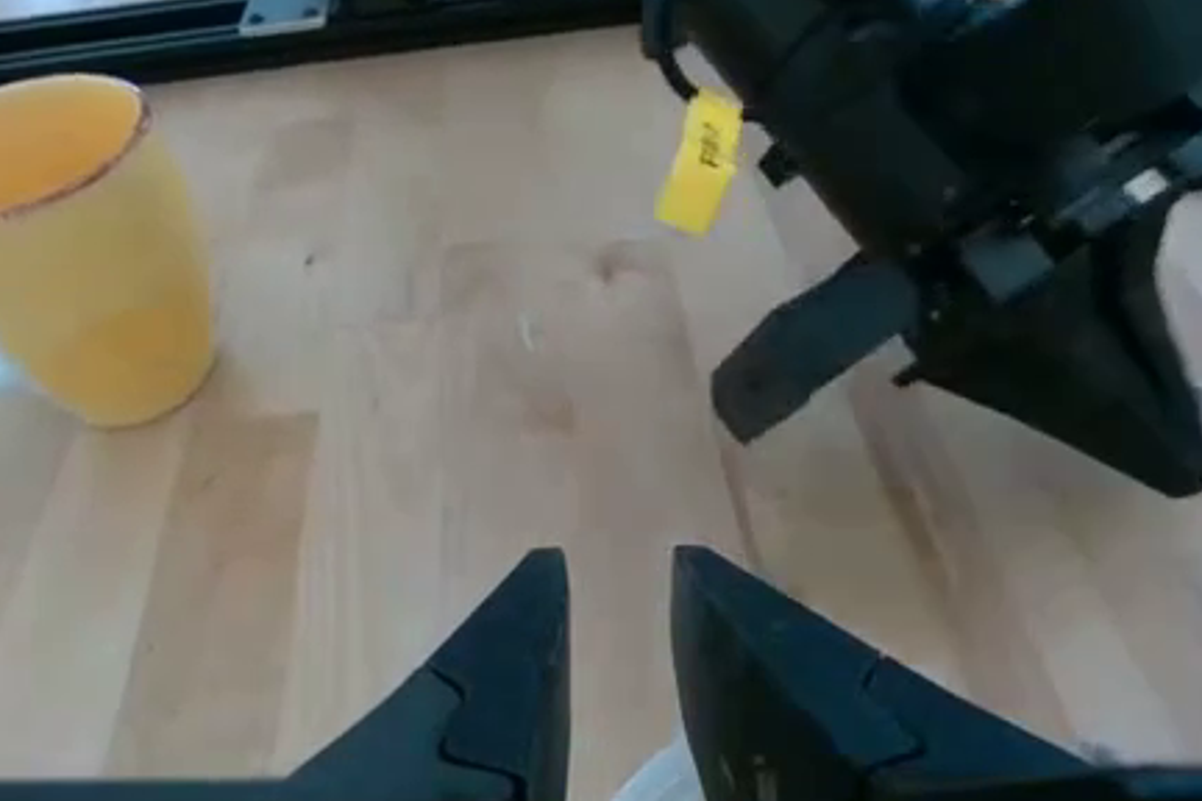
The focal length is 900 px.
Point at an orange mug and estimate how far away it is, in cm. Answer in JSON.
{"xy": [65, 301], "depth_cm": 27.9}
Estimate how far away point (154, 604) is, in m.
0.281
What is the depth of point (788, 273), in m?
0.356
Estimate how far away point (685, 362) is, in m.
0.329
